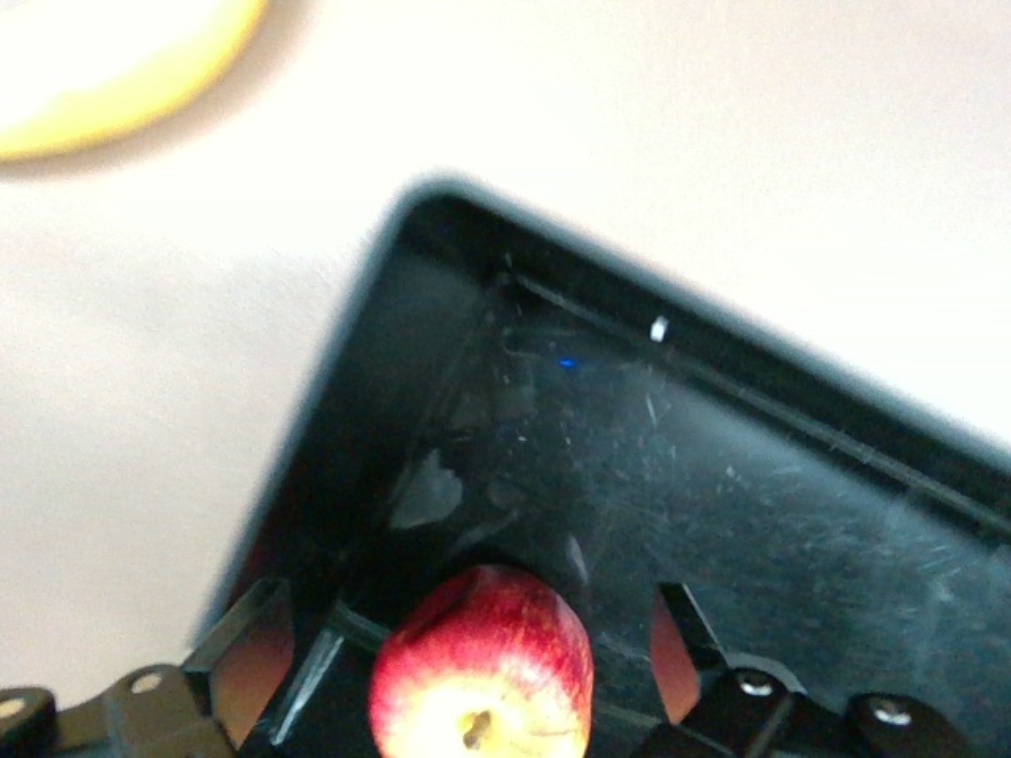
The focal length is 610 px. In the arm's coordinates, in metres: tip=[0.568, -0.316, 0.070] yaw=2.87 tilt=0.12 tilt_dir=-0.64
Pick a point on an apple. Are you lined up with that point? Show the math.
Apple: at (482, 687)
Going straight down, the gripper lands at: (494, 566)
Offset right in the picture ≈ 0.002 m
Offset up in the picture ≈ -0.024 m
Picture right, in the arm's axes = (cos(yaw), sin(yaw)) = (cos(2.87), sin(2.87)) = (-0.963, 0.268)
Picture up, in the arm's axes = (-sin(yaw), cos(yaw)) = (-0.268, -0.963)
Move = offset right × picture right + offset up × picture up = 0.002 × (-0.963, 0.268) + (-0.024) × (-0.268, -0.963) = (0.005, 0.024) m
Target = tip + move = (0.568, -0.316) + (0.005, 0.024) = (0.573, -0.292) m
Distance to move = √(0.005² + 0.024²) = 0.025 m
Lined up (within 0.02 m)? 0.025 ≥ 0.02, so no
